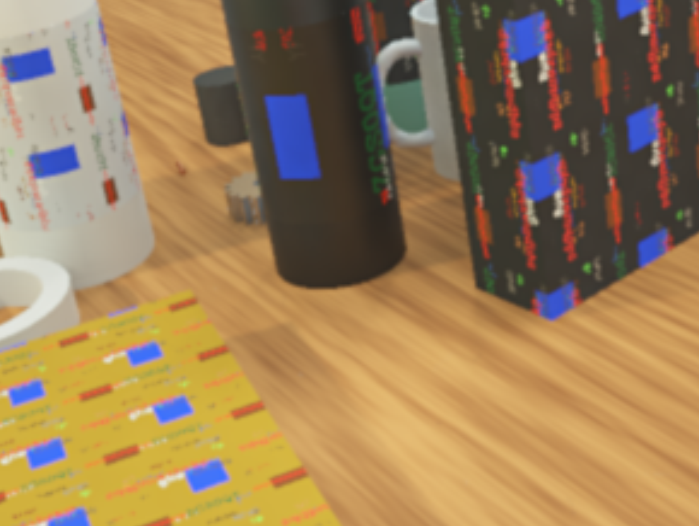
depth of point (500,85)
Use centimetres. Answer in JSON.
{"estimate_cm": 62.8}
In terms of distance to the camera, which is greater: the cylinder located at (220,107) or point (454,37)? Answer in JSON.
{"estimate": "cylinder located at (220,107)"}
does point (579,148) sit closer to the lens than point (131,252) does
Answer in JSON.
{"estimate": true}
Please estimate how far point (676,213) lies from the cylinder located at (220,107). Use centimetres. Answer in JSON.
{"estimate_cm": 36.0}
